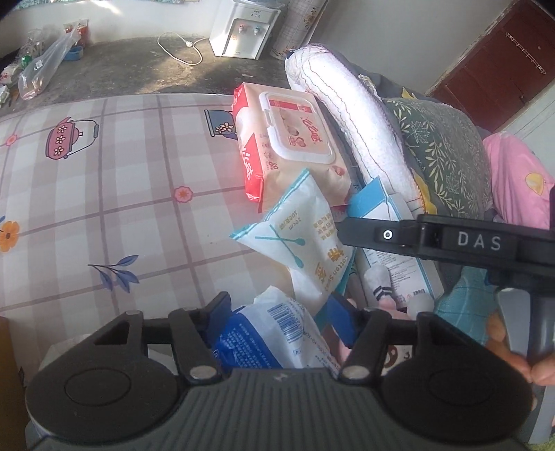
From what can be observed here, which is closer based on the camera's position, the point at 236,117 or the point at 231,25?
the point at 236,117

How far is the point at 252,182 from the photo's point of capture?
0.252 metres

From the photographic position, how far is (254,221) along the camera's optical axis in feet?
0.898

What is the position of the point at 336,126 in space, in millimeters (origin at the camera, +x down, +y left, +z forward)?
(-147, -74, 315)

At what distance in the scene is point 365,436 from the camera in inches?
1.51

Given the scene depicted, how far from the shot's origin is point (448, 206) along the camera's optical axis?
304 mm

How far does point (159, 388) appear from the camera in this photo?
5.0 cm

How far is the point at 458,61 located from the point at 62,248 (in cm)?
306.5

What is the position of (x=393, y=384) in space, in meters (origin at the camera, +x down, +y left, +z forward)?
(0.036, -0.028, 0.053)

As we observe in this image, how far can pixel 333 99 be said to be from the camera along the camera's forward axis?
1.039 ft

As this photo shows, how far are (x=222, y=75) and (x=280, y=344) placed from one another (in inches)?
52.11

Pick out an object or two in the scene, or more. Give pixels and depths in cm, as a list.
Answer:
- plaid mat [104, 194]: 21.9 cm

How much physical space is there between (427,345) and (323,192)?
0.222 m

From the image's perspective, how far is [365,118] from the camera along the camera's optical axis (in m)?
0.285

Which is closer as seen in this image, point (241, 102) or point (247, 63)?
point (241, 102)

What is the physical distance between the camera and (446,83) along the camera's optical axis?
1886 mm

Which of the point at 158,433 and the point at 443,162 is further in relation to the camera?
the point at 443,162

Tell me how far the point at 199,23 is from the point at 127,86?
0.664 m
